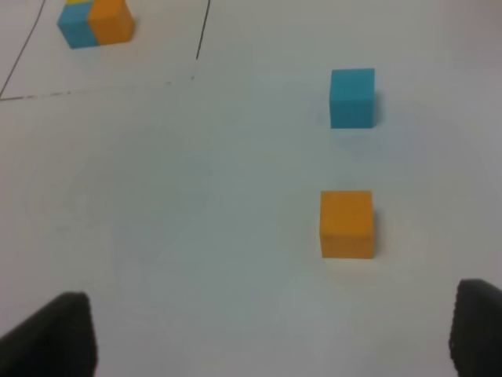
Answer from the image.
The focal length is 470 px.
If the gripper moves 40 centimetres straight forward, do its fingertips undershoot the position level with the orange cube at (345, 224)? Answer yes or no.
no
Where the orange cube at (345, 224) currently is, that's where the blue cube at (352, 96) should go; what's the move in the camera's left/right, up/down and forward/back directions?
left: 2.1 centimetres; down: 11.2 centimetres; back: 7.5 centimetres
